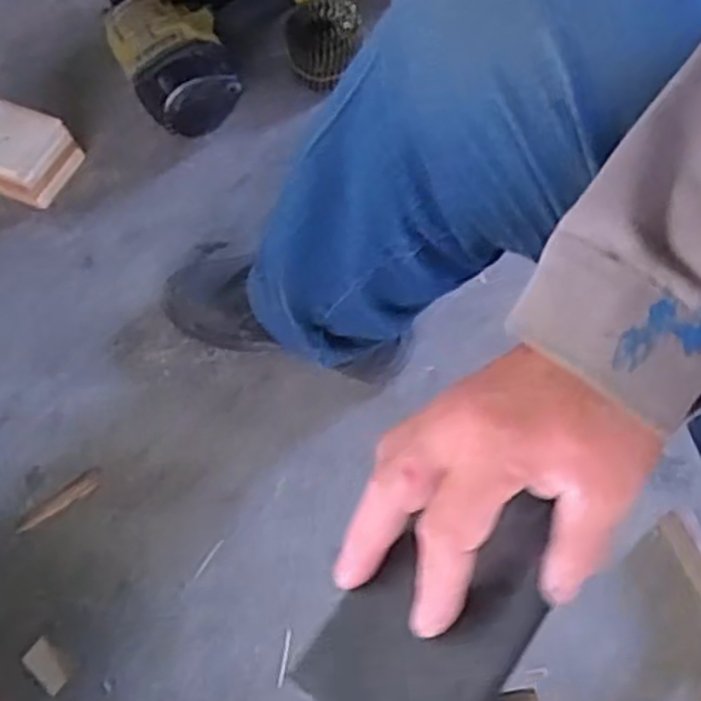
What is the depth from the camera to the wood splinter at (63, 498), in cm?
80.3
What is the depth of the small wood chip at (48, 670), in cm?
72.9
